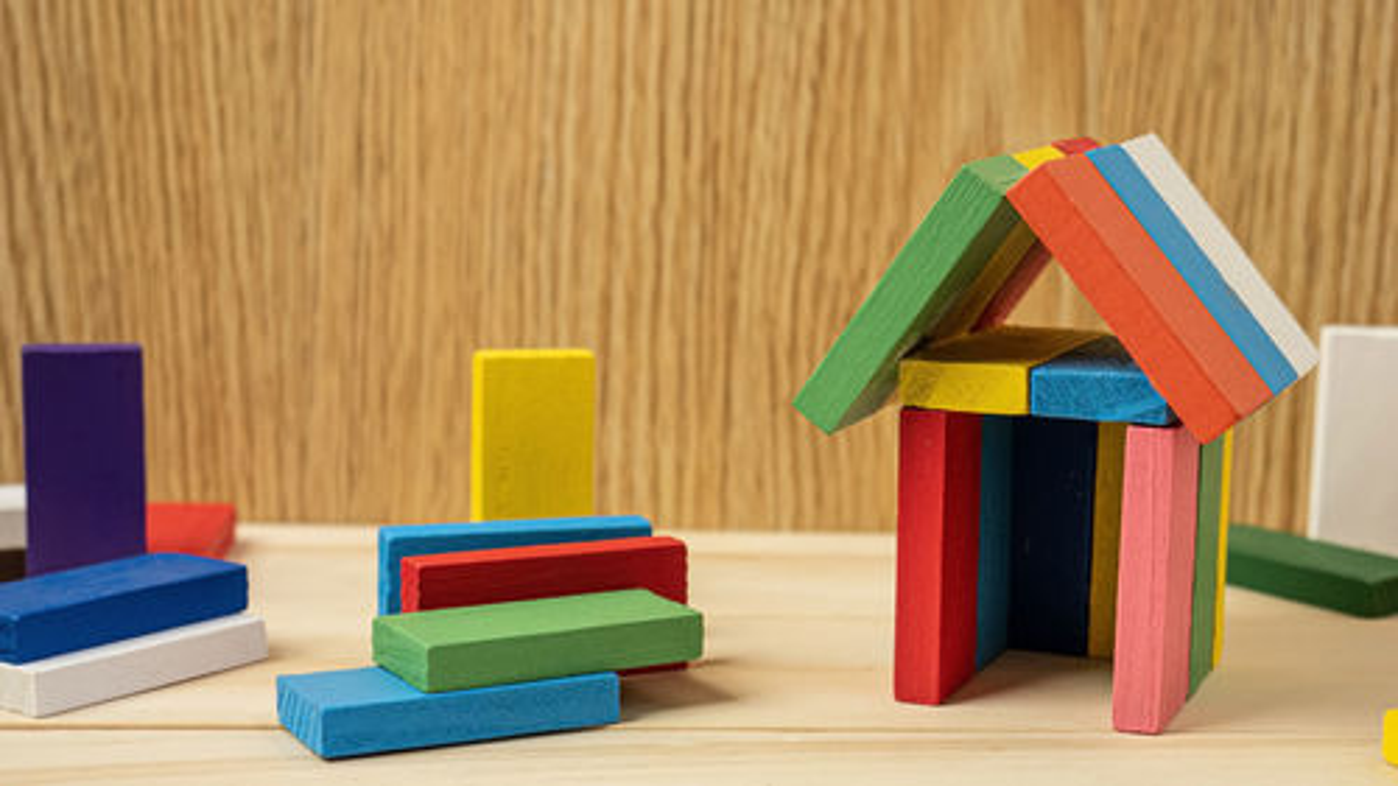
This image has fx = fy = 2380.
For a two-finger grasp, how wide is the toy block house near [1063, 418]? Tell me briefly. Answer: 0.122 m, roughly.
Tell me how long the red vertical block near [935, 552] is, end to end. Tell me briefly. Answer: It comes to about 0.070 m.
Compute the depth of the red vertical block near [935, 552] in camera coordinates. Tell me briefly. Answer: 0.575 m, roughly.
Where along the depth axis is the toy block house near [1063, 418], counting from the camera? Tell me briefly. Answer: I'd say 0.592 m.
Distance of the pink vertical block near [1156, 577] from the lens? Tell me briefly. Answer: It's roughly 0.553 m from the lens.
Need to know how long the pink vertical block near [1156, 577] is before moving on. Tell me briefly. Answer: Best guess, 0.071 m.
